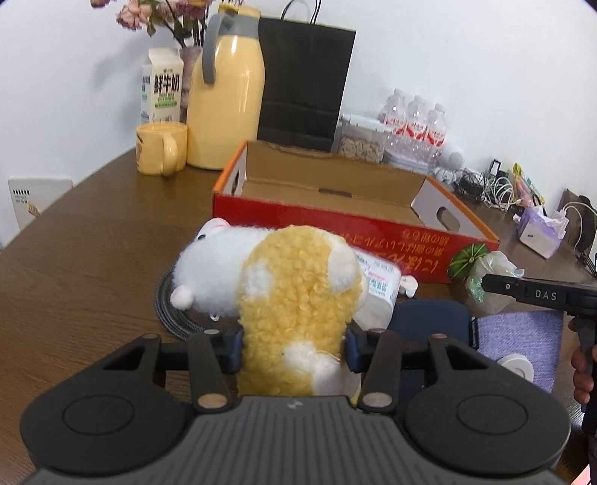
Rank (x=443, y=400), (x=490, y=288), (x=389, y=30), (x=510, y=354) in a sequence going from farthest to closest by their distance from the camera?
(x=389, y=30) → (x=490, y=288) → (x=510, y=354) → (x=443, y=400)

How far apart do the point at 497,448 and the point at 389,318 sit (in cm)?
17.0

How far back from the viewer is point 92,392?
49 mm

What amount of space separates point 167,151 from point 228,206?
9.03 inches

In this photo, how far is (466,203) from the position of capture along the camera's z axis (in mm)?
660

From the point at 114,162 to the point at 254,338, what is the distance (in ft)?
1.74

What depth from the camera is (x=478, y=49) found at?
1.789 ft

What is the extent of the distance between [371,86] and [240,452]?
77.0cm

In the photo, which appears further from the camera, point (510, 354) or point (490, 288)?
point (490, 288)

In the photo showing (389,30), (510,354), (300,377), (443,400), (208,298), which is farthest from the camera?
(389,30)

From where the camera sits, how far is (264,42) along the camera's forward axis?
1.618 feet

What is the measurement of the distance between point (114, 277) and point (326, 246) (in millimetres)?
218

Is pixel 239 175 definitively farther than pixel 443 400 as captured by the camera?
Yes

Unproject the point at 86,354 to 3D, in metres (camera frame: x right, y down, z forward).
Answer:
(-0.157, 0.081, 0.152)

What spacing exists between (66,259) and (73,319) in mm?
91

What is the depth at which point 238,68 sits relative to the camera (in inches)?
15.78

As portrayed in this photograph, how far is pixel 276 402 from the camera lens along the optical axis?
0.06 meters

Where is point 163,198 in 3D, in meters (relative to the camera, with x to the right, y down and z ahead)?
(-0.192, -0.064, 0.365)

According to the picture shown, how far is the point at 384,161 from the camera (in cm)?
64.7

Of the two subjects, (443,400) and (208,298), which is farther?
(208,298)

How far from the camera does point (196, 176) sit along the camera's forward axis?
44.9 centimetres

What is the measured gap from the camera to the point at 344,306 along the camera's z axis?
4.51 inches

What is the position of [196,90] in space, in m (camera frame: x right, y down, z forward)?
(-0.177, -0.266, 0.416)
